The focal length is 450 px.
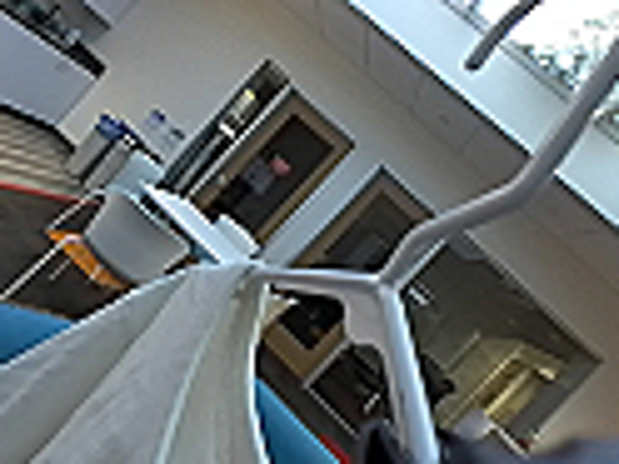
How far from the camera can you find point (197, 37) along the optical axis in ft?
16.64

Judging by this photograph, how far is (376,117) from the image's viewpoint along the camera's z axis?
495.7cm

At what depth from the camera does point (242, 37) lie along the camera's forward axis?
5.09 metres

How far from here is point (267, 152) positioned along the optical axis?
16.273 ft

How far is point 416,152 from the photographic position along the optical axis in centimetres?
489.4

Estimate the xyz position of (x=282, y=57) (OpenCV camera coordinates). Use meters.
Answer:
(-0.305, -1.949, 5.059)

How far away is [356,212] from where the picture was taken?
4.92 metres

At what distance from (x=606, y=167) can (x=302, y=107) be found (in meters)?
2.99

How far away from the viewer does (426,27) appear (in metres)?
4.10

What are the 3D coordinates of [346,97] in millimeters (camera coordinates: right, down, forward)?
(416, -1489, 4996)

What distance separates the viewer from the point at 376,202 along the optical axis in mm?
4923

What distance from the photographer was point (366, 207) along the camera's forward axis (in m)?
4.92

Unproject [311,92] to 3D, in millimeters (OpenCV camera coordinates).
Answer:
(29, -1547, 5012)

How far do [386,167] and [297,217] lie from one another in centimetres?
111.9

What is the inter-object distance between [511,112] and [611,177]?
38.63 inches
